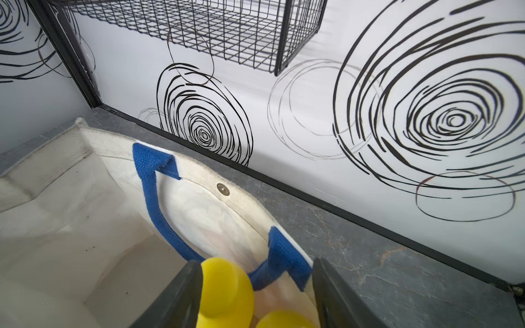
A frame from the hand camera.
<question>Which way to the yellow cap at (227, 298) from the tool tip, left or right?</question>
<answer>Left, judging by the image.</answer>
